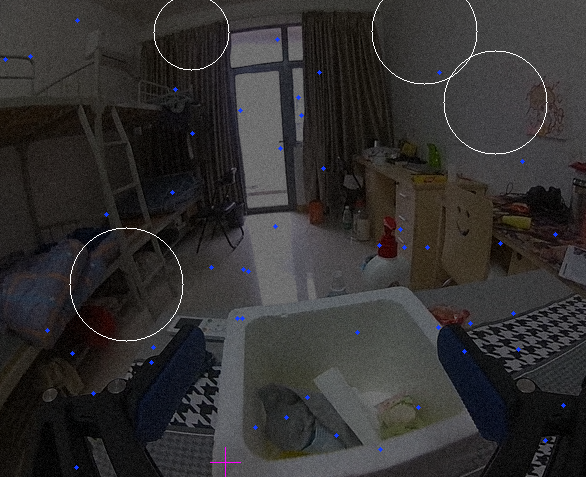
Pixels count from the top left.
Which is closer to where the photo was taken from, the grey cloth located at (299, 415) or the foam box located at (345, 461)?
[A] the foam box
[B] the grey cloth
[A] the foam box
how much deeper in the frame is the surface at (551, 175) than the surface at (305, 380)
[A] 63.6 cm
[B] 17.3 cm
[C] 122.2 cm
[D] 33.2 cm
[A] 63.6 cm
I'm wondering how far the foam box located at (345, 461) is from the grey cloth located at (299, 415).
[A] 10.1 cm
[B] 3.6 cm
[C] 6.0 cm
[A] 10.1 cm
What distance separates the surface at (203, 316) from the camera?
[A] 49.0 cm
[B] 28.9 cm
[A] 49.0 cm
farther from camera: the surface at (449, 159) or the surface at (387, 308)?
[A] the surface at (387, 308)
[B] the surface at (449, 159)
[B] the surface at (449, 159)
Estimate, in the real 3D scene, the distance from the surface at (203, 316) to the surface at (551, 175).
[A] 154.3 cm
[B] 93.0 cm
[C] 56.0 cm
[A] 154.3 cm
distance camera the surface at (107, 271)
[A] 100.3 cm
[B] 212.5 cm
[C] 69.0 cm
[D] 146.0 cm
[D] 146.0 cm
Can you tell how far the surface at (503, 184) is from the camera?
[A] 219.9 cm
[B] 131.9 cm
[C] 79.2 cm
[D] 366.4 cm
[B] 131.9 cm
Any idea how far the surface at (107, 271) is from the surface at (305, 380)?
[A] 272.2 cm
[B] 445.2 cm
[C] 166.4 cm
[C] 166.4 cm
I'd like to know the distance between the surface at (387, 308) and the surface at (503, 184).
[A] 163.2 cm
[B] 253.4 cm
[A] 163.2 cm
